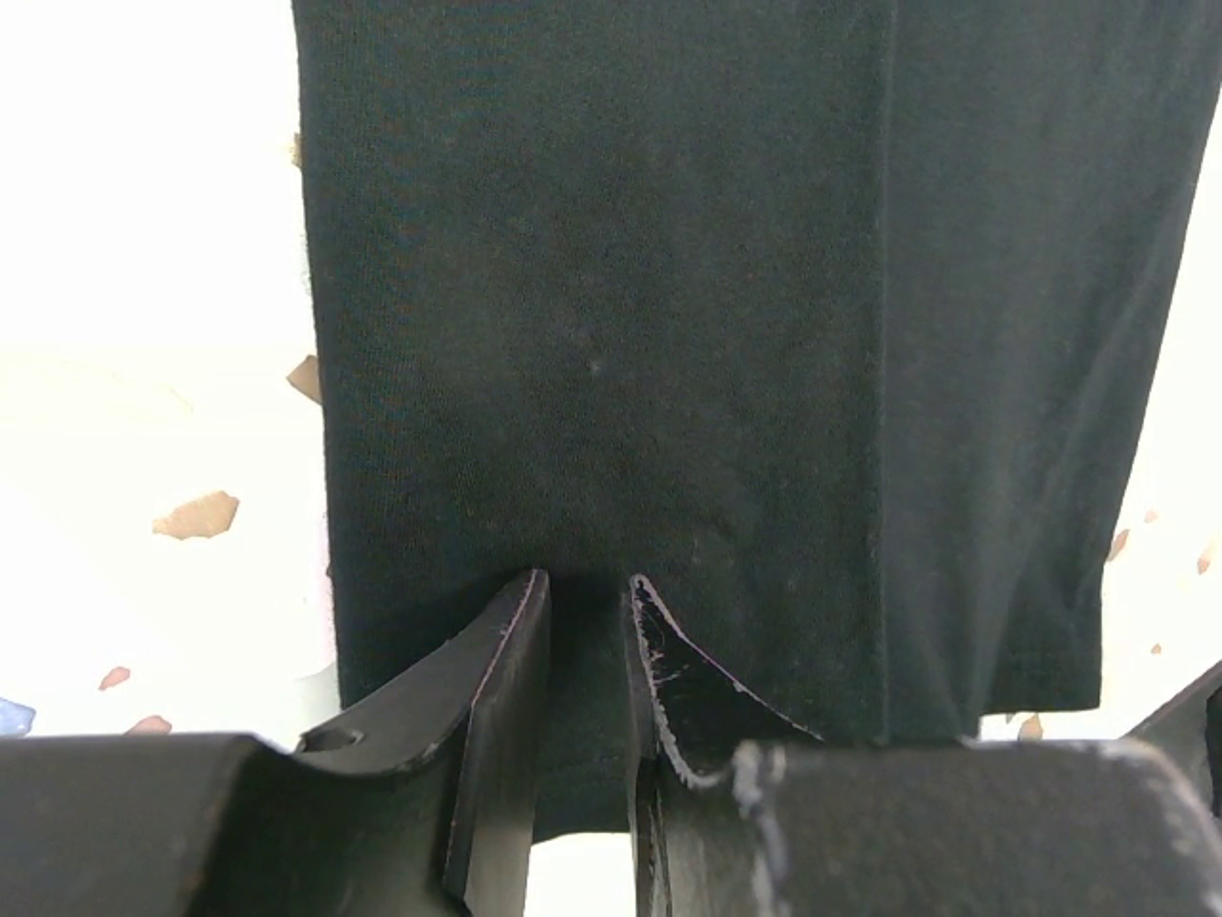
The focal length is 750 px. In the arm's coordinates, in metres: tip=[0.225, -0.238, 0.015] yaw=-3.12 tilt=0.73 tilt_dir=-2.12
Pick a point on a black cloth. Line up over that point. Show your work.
Black cloth: pixel (760, 306)
Where the gripper would land: (572, 578)
Error right in the picture ≈ 0.043 m
Error up in the picture ≈ 0.054 m
Picture right, in the arm's axes = (cos(yaw), sin(yaw)) = (cos(-3.12), sin(-3.12)) = (-1.000, -0.022)
Picture up, in the arm's axes = (-sin(yaw), cos(yaw)) = (0.022, -1.000)
Move = error right × picture right + error up × picture up = 0.043 × (-1.000, -0.022) + 0.054 × (0.022, -1.000) = (-0.042, -0.055) m
Goal = tip + move = (0.225, -0.238) + (-0.042, -0.055) = (0.183, -0.293) m
Length of the move = √((-0.042)² + (-0.055)²) = 0.069 m
Lined up to begin with (within 0.02 m)? 0.069 ≥ 0.02, so no
